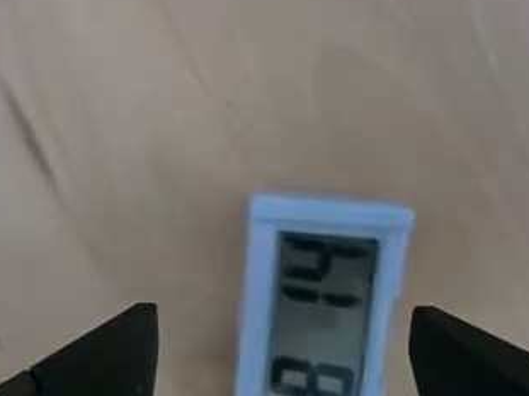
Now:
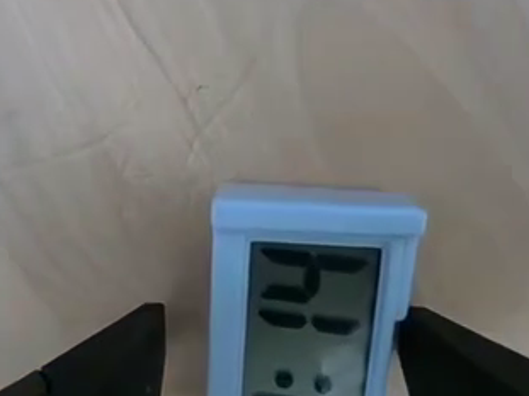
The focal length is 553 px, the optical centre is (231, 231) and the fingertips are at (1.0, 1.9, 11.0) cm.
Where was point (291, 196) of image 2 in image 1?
[309, 198]
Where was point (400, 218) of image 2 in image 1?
[393, 215]
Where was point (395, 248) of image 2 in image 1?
[389, 239]
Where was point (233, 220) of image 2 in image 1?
[265, 213]
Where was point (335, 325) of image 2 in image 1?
[342, 300]
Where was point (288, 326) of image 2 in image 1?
[304, 300]
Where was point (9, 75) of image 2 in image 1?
[93, 101]
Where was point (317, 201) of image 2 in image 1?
[329, 202]
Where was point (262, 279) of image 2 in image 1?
[285, 261]
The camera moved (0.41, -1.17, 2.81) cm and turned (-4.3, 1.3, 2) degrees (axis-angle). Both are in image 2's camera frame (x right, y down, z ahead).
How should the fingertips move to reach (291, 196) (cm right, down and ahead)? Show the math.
Same point in image 1: (309, 198)
Lens distortion: small
Without the rotation = (309, 198) rotated by (4.3, -1.3, -2) degrees = (295, 154)
Disparity in y = 154 - 196 = -42 px
Pixels from centre = 154 - 231 = -77 px
Depth = (focal length · move down - pixels from centre · move ahead) / disparity = (553 · (-1.17) - (-77) · 2.81) / (-42) = (-647.01 - (-216.37)) / (-42) = -430.64 / (-42) = 10.3 cm
Right of the camera = (x - centre x) · depth / focal length = (291 - 231) · 10.3 / 553 = 1.1 cm
Down from the camera = (y - centre y) · depth / focal length = (196 - 231) · 10.3 / 553 = -0.7 cm
Offset = (right, down, depth) - fingertips = (1.1, -0.7, 10.3) - (1.0, 1.9, 11.0) = (0.1, -2.6, -0.7) cm
Would the fingertips close on that exact spot? no
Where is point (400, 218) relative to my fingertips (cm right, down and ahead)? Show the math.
Same point in image 1: (393, 215)
Lens distortion: small
Without the rotation = (393, 215) rotated by (4.3, -1.3, -2) degrees = (379, 168)
Disparity in y = 168 - 218 = -50 px
Pixels from centre = 168 - 231 = -63 px
Depth = (focal length · move down - pixels from centre · move ahead) / disparity = (553 · (-1.17) - (-63) · 2.81) / (-50) = (-647.01 - (-177.03)) / (-50) = -469.98 / (-50) = 9.4 cm
Right of the camera = (x - centre x) · depth / focal length = (400 - 231) · 9.4 / 553 = 2.9 cm
Down from the camera = (y - centre y) · depth / focal length = (218 - 231) · 9.4 / 553 = -0.2 cm
Offset = (right, down, depth) - fingertips = (2.9, -0.2, 9.4) - (1.0, 1.9, 11.0) = (1.9, -2.1, -1.6) cm
Would the fingertips close on that exact spot? no
